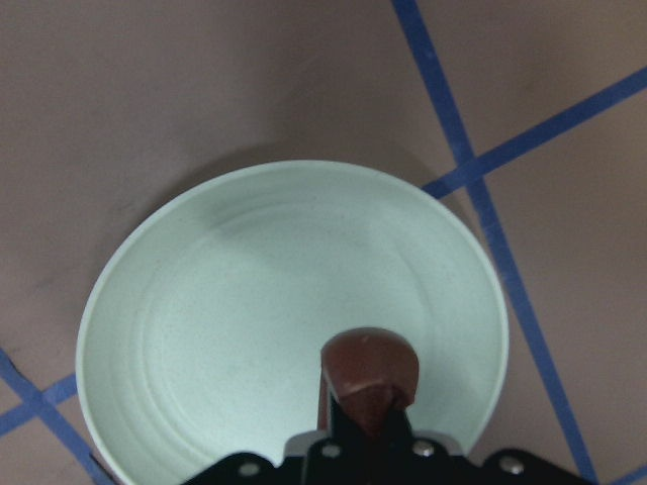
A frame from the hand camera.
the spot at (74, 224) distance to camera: 8 in
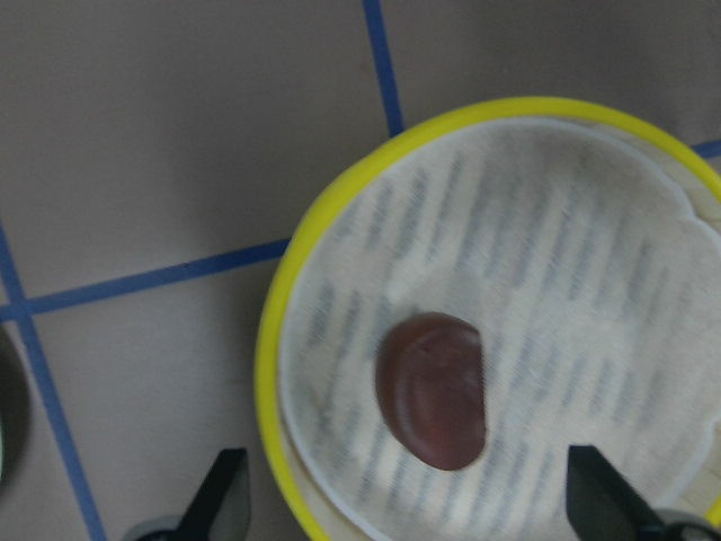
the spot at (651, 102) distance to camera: 13 in
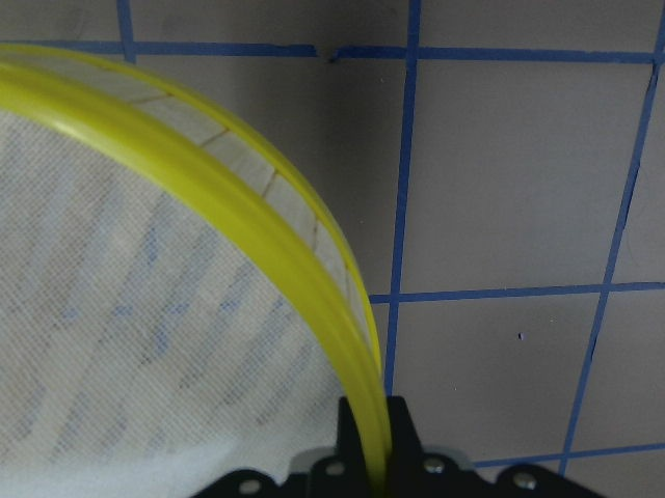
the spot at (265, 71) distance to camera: 16 in
